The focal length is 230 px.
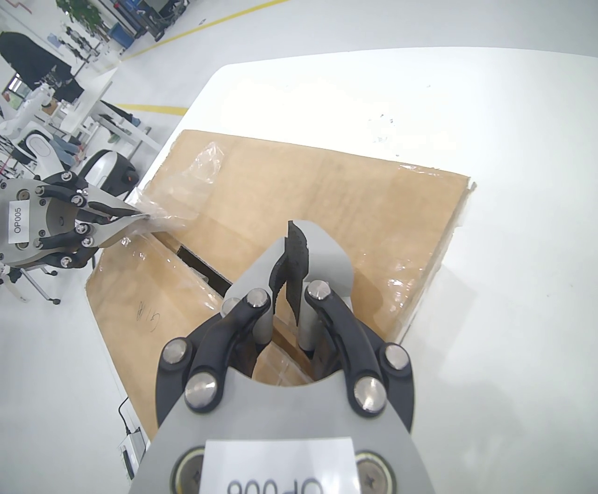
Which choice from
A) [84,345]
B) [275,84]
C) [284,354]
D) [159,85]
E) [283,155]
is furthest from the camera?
[159,85]

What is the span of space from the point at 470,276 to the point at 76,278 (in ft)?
9.07

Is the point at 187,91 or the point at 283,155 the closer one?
the point at 283,155

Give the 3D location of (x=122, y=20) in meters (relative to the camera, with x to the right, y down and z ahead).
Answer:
(-3.148, -4.150, 3.838)

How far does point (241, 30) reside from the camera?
223.6 cm

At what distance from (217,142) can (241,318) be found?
198 millimetres

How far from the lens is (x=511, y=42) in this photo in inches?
33.79

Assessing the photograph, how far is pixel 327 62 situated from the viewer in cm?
43.9

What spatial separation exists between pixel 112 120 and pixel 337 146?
253.0cm

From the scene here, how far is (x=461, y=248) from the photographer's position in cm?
23.1

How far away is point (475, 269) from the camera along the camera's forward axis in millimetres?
219

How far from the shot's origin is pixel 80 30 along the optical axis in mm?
3793

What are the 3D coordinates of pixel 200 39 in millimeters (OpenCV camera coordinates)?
(-1129, -2562, 2732)

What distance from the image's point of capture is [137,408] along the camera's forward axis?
0.16 metres

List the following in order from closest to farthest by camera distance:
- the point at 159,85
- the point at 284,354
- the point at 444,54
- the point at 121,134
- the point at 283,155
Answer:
the point at 284,354 → the point at 283,155 → the point at 444,54 → the point at 121,134 → the point at 159,85

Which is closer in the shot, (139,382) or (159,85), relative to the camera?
(139,382)

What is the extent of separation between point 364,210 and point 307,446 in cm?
10.4

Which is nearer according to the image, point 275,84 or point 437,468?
point 437,468

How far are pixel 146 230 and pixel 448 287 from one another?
1.023 ft

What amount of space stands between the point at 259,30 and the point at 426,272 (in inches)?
109.75

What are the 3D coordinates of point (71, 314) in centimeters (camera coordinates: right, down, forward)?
(-183.8, 63.9, 180.1)

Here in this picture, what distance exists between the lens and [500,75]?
0.26 meters

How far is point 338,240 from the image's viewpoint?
12.4 cm
